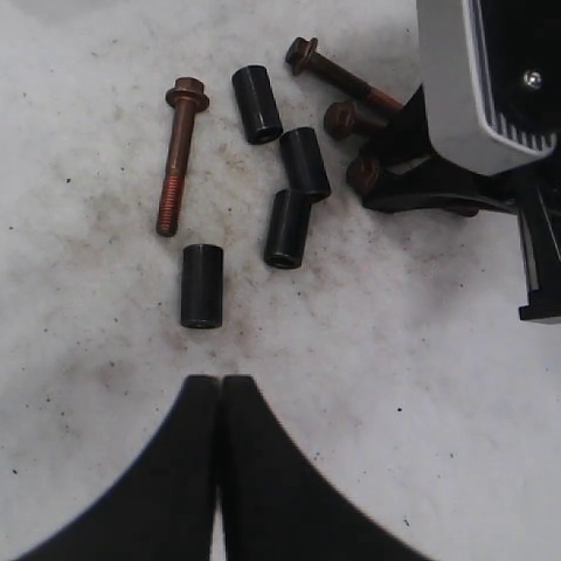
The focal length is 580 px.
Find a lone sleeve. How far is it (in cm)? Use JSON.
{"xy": [203, 286], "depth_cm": 23.7}
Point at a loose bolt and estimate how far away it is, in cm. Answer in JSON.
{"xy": [178, 158], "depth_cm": 25.7}
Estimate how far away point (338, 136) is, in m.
0.29
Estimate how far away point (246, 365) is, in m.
0.25
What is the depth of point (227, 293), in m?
0.26
